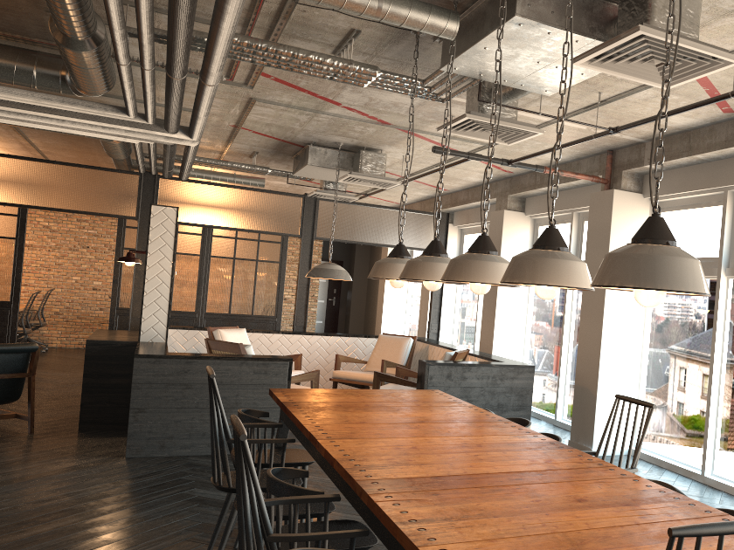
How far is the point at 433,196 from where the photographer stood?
41.0ft

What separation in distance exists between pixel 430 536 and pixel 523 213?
794cm

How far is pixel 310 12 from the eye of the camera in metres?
4.66

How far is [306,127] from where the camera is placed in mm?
8135

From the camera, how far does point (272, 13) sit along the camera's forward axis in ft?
15.7

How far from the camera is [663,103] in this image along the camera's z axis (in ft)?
6.68

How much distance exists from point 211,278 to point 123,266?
1.10 m

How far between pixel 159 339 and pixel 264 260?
4.37m

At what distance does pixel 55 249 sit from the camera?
1493cm

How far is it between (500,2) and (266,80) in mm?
3394

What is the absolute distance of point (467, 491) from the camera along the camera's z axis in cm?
263

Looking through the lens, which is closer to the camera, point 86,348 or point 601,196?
point 601,196

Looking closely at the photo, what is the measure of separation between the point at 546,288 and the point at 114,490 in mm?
3972

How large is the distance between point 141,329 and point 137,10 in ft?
13.8

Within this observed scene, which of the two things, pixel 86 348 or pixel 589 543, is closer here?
pixel 589 543

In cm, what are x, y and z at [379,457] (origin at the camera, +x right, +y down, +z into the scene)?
(6, 77, 317)

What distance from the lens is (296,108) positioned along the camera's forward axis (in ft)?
23.7

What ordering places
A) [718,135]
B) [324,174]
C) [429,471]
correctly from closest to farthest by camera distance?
[429,471], [718,135], [324,174]

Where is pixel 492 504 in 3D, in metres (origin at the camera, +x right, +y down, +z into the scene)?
(0.42, 0.79, 2.47)

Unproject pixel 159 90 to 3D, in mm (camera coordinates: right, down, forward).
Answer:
(-1742, -1634, 7364)

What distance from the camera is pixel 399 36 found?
4798mm

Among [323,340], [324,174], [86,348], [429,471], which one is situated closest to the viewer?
[429,471]

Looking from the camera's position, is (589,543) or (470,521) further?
(470,521)
